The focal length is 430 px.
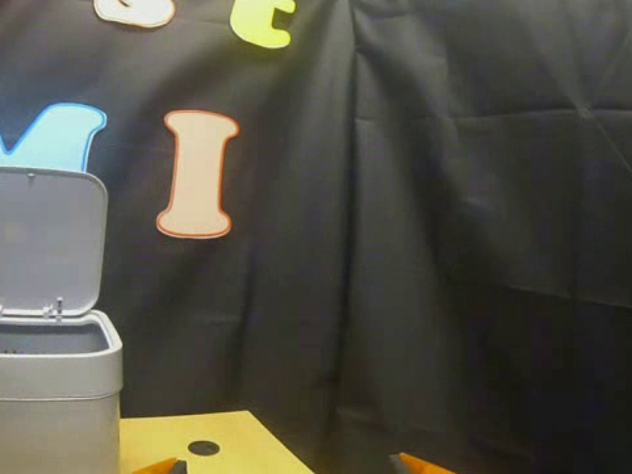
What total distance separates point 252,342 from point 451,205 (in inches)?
21.59

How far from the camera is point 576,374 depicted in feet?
2.10

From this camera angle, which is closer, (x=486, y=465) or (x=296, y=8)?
(x=486, y=465)

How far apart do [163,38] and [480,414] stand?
1133mm

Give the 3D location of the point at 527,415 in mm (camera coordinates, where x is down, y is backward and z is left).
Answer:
(385, -685, -430)

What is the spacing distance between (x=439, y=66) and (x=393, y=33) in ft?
0.69

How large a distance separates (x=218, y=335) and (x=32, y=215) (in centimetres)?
53.7

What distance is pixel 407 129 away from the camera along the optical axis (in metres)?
0.95

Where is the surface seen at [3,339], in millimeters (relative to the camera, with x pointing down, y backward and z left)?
(129, -389, 379)

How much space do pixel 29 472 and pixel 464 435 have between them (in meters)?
0.81

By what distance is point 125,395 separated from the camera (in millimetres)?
736

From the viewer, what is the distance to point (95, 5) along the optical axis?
0.68m

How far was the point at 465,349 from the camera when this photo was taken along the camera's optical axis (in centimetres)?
80.0

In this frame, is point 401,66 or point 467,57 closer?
point 467,57

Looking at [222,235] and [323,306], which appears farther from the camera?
[323,306]

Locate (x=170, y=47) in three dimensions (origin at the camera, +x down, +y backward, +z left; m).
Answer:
(-0.481, -0.794, 0.306)

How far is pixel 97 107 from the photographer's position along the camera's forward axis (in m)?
0.70

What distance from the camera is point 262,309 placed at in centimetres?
90.6

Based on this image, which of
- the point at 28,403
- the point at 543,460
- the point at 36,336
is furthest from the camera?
the point at 543,460

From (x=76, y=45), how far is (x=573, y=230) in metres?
1.04

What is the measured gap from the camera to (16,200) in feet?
1.30

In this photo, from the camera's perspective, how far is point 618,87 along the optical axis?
61.3 cm

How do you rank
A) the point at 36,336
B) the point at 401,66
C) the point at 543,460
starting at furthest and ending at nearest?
the point at 401,66 → the point at 543,460 → the point at 36,336
